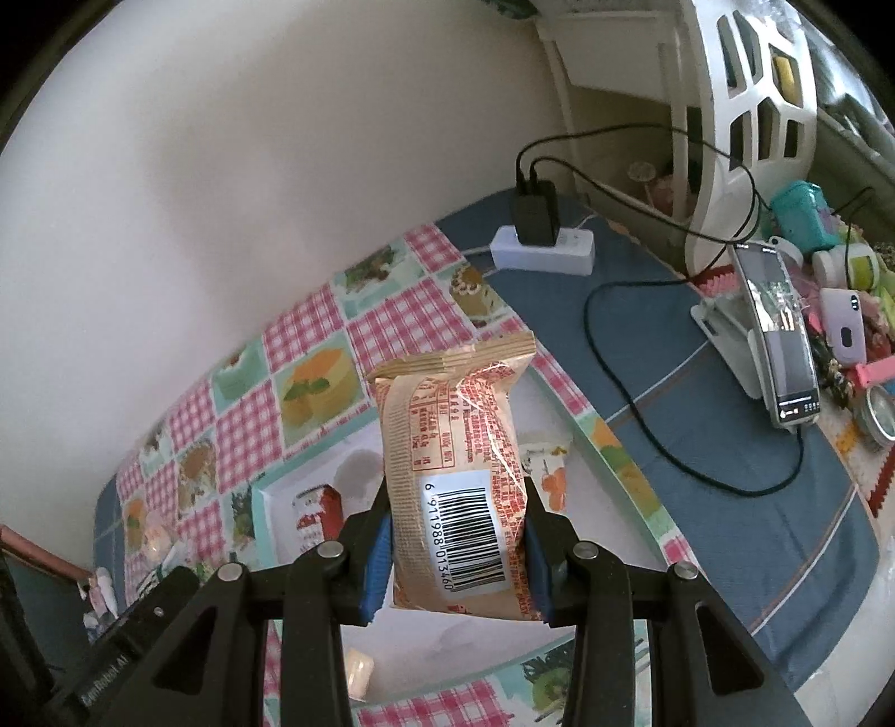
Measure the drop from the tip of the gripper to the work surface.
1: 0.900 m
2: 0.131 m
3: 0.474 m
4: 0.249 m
2: 0.131 m
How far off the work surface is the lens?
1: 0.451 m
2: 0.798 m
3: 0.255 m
3: 0.255 m
